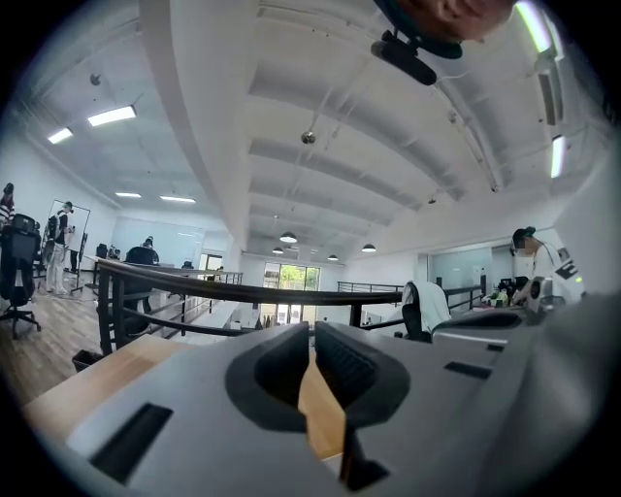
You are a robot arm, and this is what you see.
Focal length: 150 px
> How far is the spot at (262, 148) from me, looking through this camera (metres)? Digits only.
2.853
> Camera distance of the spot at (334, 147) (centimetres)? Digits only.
273.1
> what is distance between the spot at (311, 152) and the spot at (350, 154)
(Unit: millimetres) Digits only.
870
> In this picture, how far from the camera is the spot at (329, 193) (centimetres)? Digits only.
441.6
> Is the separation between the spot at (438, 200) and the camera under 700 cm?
Yes
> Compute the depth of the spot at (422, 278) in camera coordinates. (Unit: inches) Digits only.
190.7
